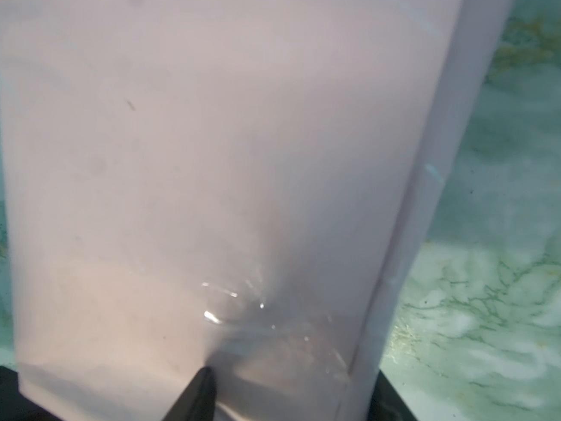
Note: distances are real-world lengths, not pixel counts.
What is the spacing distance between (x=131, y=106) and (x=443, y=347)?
0.16m

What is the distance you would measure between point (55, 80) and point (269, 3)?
0.07 meters

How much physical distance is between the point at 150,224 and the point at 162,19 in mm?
50

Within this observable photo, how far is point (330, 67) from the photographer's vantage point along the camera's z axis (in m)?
0.06

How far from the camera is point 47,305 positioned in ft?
0.34

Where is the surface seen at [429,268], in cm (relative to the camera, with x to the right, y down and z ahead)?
(7.0, 2.6, 13.4)

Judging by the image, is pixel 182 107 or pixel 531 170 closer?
pixel 182 107

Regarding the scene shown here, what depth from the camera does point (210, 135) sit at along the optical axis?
2.86 inches

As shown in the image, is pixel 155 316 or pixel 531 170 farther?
pixel 531 170

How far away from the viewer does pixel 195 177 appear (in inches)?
2.99

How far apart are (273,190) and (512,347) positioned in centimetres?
13.7

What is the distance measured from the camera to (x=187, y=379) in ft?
0.29

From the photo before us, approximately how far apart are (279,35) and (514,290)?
0.14 meters

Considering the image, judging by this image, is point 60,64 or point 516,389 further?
point 516,389

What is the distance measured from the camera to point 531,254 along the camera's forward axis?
11.9cm

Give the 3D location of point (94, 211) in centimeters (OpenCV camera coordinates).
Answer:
(-5.6, 0.0, 8.9)

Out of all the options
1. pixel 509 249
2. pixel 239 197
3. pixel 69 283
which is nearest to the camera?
pixel 239 197

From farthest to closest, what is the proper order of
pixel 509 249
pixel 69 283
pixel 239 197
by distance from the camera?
pixel 509 249 > pixel 69 283 > pixel 239 197

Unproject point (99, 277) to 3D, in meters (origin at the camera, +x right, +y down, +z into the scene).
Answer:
(-0.057, 0.020, 0.092)

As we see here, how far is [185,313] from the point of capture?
86mm

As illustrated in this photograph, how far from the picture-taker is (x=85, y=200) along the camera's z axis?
0.294ft

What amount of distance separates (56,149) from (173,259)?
5.1 centimetres

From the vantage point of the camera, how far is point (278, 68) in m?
0.07
